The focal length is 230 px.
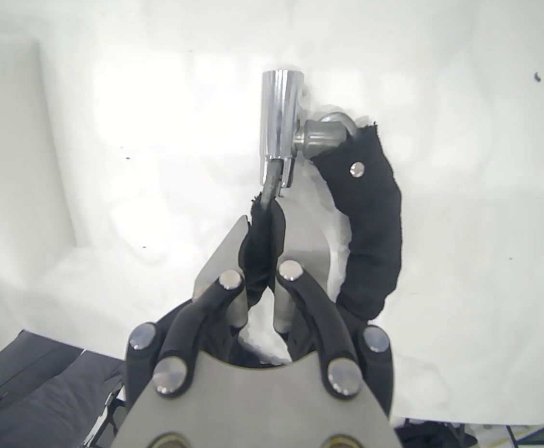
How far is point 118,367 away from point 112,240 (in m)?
0.922

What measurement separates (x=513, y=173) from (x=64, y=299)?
40.0 centimetres

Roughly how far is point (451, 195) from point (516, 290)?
0.326ft

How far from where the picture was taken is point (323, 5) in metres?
0.089

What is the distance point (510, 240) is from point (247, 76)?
0.177m

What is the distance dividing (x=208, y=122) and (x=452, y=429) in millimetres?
2030

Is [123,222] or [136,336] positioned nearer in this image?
[136,336]

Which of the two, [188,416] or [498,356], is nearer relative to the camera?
[188,416]

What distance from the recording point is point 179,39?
0.101 m

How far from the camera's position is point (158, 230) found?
0.167 metres

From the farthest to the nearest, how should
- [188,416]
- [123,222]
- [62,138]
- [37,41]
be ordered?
[123,222]
[62,138]
[37,41]
[188,416]

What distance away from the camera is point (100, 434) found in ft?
4.288

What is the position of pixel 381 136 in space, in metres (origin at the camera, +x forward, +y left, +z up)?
(0.114, -0.054, 0.043)

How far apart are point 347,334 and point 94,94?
0.168m

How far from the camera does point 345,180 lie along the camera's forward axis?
109mm

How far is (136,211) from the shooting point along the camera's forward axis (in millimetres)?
160

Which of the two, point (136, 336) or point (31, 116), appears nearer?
point (136, 336)

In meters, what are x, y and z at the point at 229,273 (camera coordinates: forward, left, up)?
(0.087, 0.016, -0.019)

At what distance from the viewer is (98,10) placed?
96 mm

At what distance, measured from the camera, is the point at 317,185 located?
133 mm

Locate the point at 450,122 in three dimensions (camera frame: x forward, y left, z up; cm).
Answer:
(10.7, -8.4, 4.8)

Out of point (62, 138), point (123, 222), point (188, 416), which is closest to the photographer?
point (188, 416)

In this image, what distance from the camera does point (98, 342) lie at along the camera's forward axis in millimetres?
292
